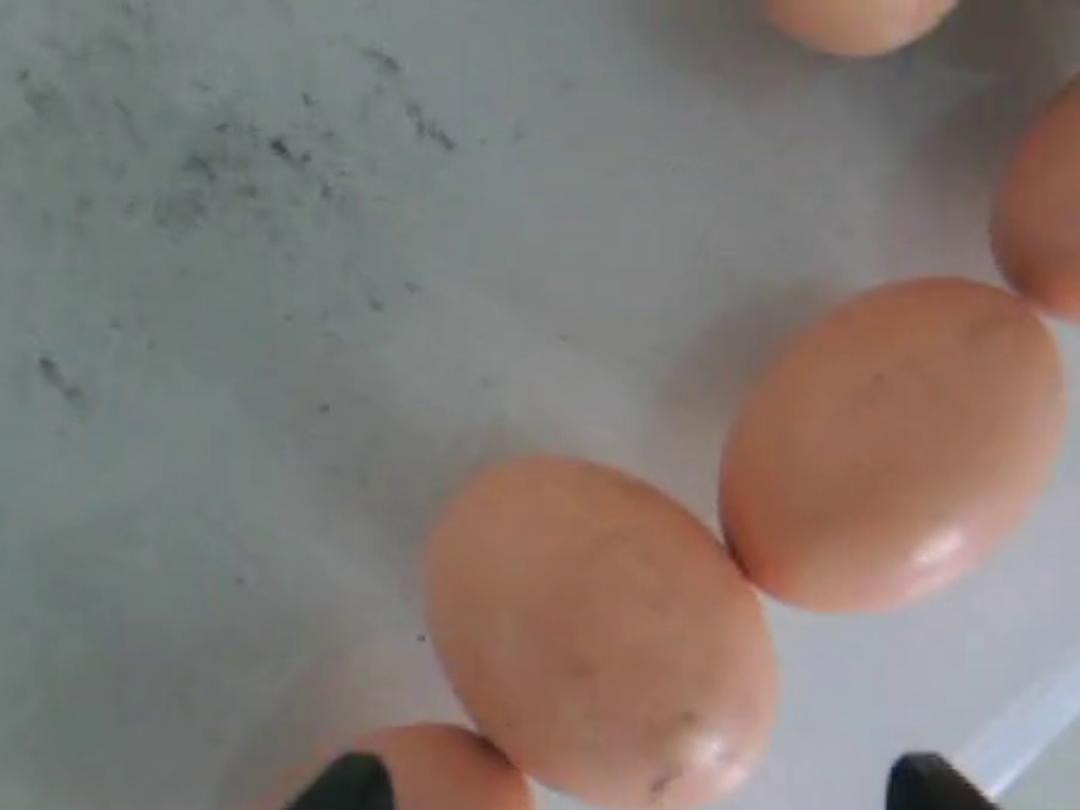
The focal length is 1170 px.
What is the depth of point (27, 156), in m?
0.164
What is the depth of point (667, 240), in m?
0.187
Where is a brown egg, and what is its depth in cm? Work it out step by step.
Pixel: (894, 443)
Opposite edges: (756, 581), (1028, 309)
Span in the image = sqrt((1028 - 756)^2 + (581 - 309)^2) = 385 px
Real span ≈ 5.6 cm
Distance from the camera = focal length * real span / span in the image = 1170 * 5.6 / 385 = 17.0 cm
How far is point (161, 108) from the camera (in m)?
0.167
